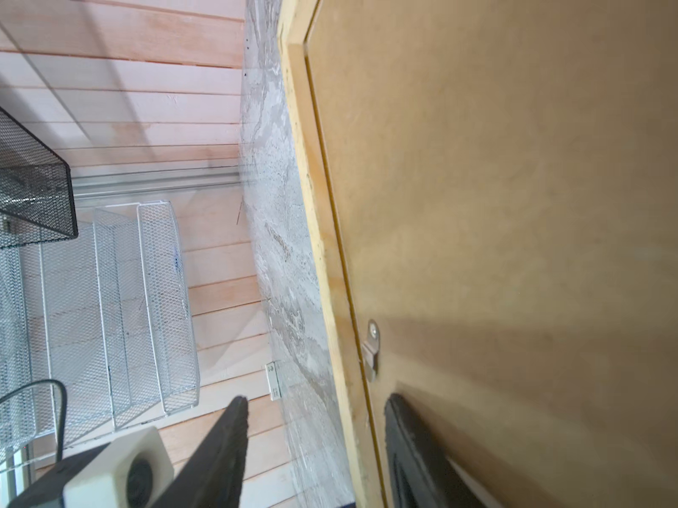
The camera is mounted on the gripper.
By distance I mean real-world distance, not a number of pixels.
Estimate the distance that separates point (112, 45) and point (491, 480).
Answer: About 43.7 centimetres.
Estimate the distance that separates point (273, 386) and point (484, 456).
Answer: About 48.0 centimetres.
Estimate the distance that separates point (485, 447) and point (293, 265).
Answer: About 20.4 centimetres.
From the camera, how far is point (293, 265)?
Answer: The depth is 25.3 centimetres.
